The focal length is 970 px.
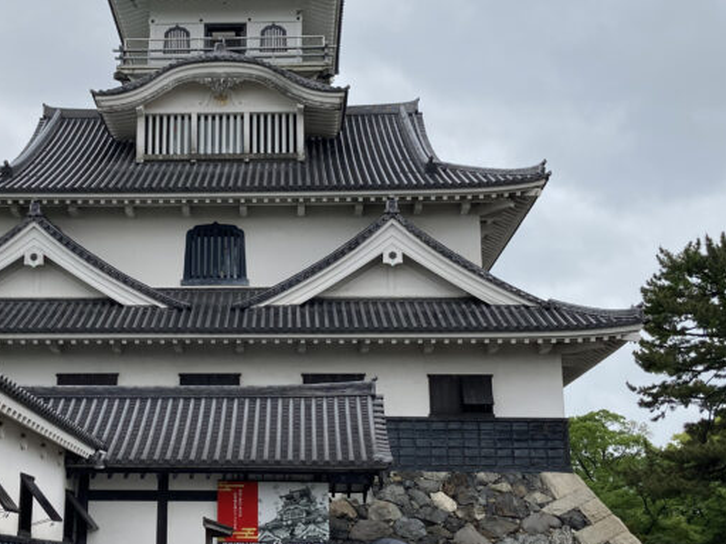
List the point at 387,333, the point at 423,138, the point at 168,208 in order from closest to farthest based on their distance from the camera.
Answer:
the point at 387,333
the point at 168,208
the point at 423,138

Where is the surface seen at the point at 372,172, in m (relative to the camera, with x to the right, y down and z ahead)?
(0.22, -2.79, 27.50)

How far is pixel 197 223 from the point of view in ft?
87.1

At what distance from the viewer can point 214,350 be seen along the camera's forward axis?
2307 cm

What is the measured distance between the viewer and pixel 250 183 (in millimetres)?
26244

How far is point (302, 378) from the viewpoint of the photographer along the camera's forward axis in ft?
76.0

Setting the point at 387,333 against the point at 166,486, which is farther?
the point at 387,333

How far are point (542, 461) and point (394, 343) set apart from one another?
4.31 metres

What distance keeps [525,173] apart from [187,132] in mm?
9690

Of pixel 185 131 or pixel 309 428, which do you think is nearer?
pixel 309 428

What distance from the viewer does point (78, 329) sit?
21826mm

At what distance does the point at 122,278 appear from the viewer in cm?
2376

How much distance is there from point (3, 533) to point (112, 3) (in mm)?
23506

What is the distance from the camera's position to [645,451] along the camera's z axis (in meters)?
41.4

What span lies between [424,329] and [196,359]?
5.50 metres

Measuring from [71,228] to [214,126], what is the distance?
534 centimetres

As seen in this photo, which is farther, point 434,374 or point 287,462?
point 434,374

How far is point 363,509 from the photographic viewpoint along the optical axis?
22103 millimetres

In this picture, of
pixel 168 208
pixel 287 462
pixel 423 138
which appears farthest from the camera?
pixel 423 138

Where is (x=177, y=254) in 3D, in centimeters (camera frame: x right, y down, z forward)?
(-506, -49, 2623)

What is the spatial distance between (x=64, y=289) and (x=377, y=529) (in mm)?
9725

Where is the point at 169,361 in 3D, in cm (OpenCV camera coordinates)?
(-465, 216, 2296)

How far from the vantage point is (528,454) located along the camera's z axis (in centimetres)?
2300
